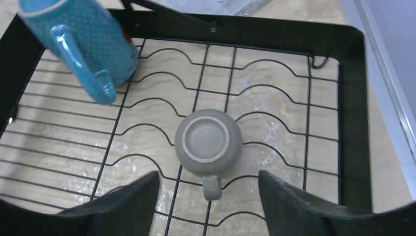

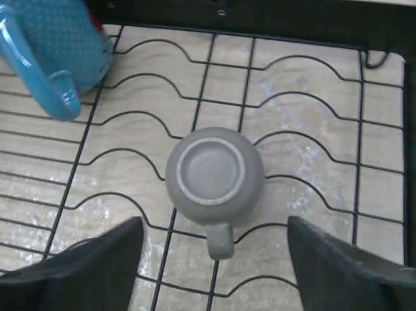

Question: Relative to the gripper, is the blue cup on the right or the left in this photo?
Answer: left

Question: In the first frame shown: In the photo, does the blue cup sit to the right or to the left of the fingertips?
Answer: left

